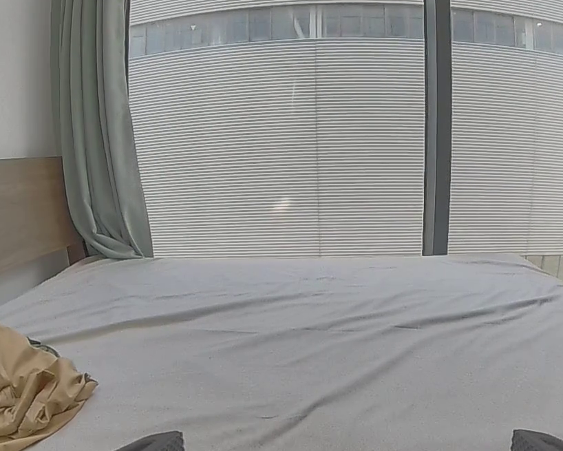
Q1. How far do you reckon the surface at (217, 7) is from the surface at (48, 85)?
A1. 0.83 metres

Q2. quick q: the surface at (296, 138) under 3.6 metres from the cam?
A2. yes

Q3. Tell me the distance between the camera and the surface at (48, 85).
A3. 1.46 metres

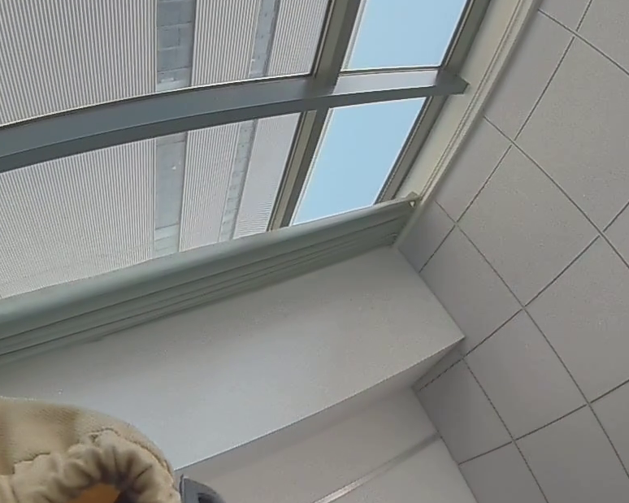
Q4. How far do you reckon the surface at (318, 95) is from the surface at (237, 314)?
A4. 1.18 metres

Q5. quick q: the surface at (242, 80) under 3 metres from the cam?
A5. yes

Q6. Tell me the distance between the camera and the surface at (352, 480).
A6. 2.49 metres

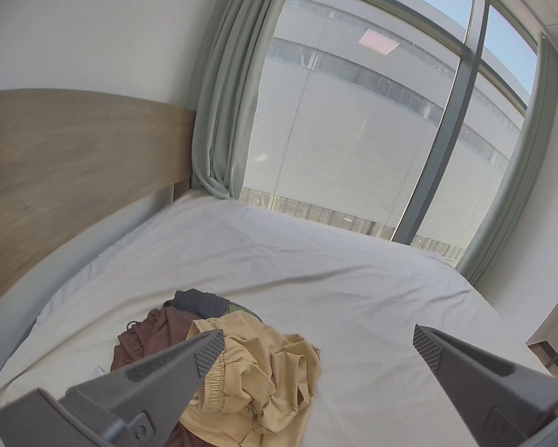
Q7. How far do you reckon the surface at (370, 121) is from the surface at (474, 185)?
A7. 1.03 metres

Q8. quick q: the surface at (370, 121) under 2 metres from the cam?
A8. yes

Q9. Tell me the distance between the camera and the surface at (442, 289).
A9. 0.85 metres

